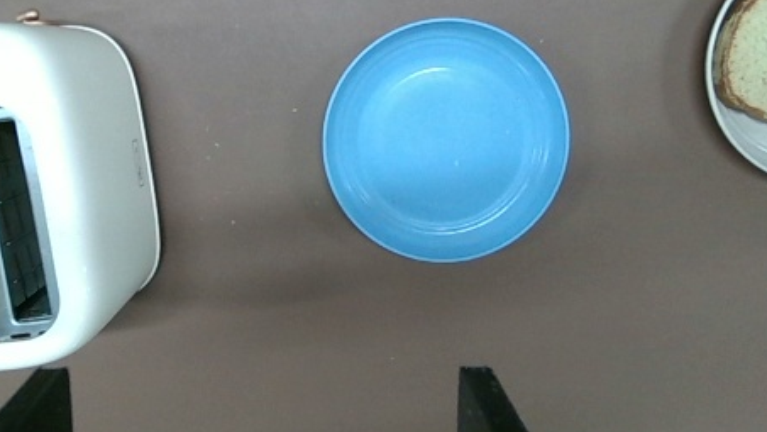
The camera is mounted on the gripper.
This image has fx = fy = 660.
- What do the fingertips have to move, sideways, up/down and forward/back, to reach the blue plate @ (x=447, y=126)?
A. left by 13 cm, down by 3 cm, forward by 39 cm
B. right by 13 cm, down by 3 cm, forward by 39 cm
C. right by 13 cm, up by 3 cm, forward by 39 cm
D. left by 13 cm, up by 3 cm, forward by 39 cm
- C
- Along the line the hand is pointing, how far ahead of the fingertips does the toaster @ (x=34, y=100) lie?
A. 4 cm
B. 24 cm
C. 14 cm
D. 8 cm
- B
- how much left or right till im lined up with the toaster @ (x=34, y=100)
A. right by 16 cm
B. left by 16 cm
- B
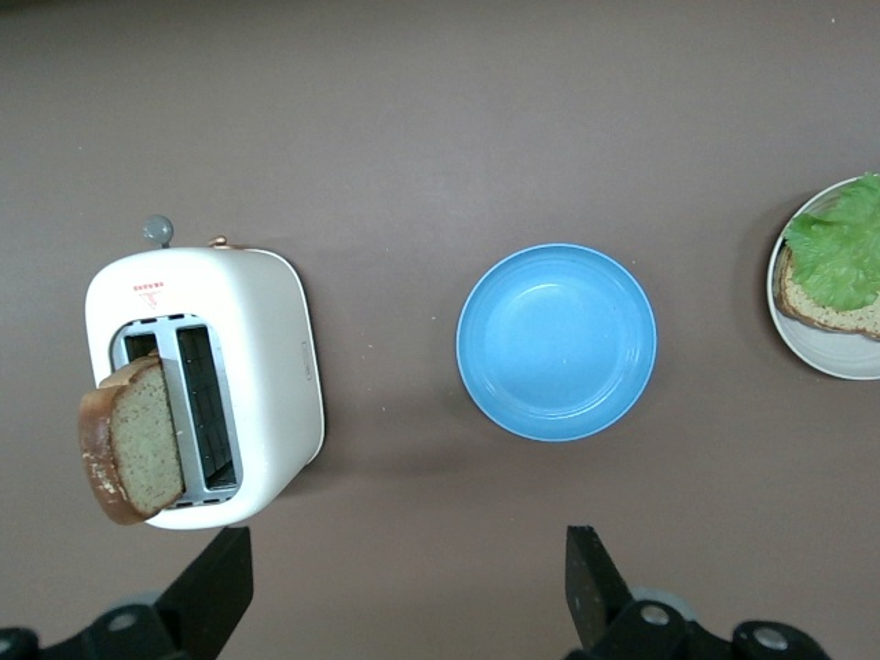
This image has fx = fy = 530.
- What do the fingertips have to move, sideways, up/down and forward/back, to reach the toaster @ (x=222, y=310)?
A. right by 16 cm, down by 6 cm, forward by 24 cm
B. right by 16 cm, up by 6 cm, forward by 24 cm
C. left by 16 cm, down by 6 cm, forward by 24 cm
D. left by 16 cm, up by 6 cm, forward by 24 cm
- D
- Along the line the hand is pointing, how far ahead of the fingertips does the bread slice @ (x=127, y=426) lie?
A. 43 cm
B. 19 cm
C. 29 cm
D. 13 cm
- B
- how much left or right till im lined up with the bread slice @ (x=127, y=426)
A. right by 20 cm
B. left by 20 cm
- B
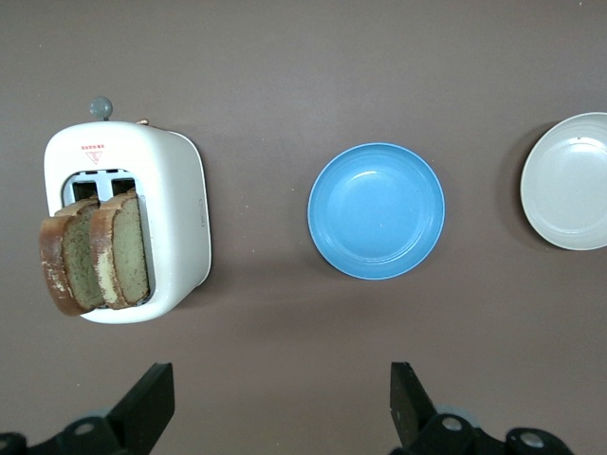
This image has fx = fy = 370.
- What do the fingertips have to move, sideways, up/down and forward/back, to reach the bread slice @ (x=70, y=275)?
A. right by 21 cm, up by 1 cm, forward by 17 cm
B. left by 21 cm, up by 1 cm, forward by 17 cm
- B
- Along the line the hand is pointing, how far ahead of the fingertips does the blue plate @ (x=376, y=206) lie?
A. 39 cm
B. 80 cm
- A
- how much left or right till im lined up with the blue plate @ (x=376, y=206)
A. left by 11 cm
B. right by 11 cm
- B
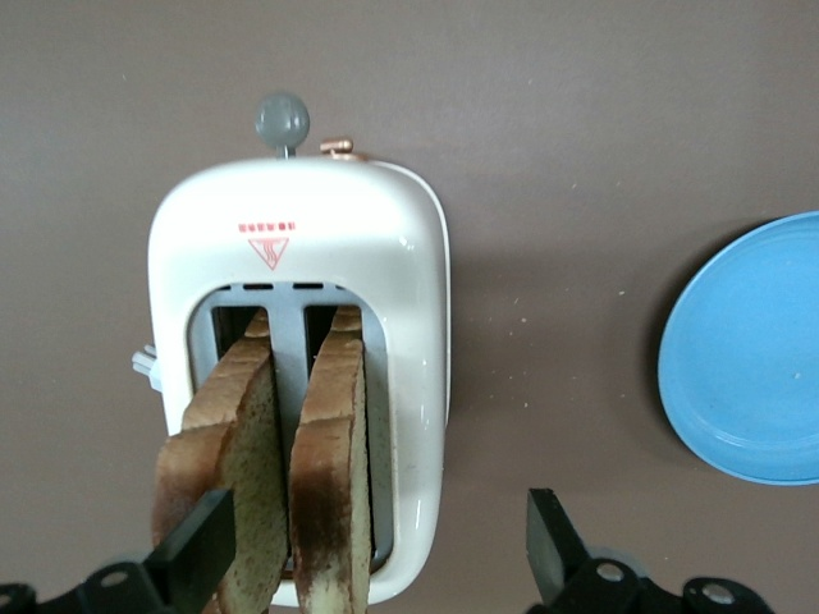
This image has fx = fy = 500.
- What do the fingertips have to move, sideways, up/down and forward/back, to reach the toaster @ (x=297, y=237)?
A. right by 4 cm, down by 9 cm, forward by 5 cm
B. right by 4 cm, up by 9 cm, forward by 5 cm
C. left by 4 cm, up by 9 cm, forward by 5 cm
D. left by 4 cm, down by 9 cm, forward by 5 cm
- C
- Along the line the hand is pointing, how far ahead of the fingertips does the blue plate @ (x=740, y=338) lie?
A. 12 cm
B. 19 cm
- B
- how much left or right till im lined up with the blue plate @ (x=740, y=338)
A. right by 25 cm
B. left by 25 cm
- A
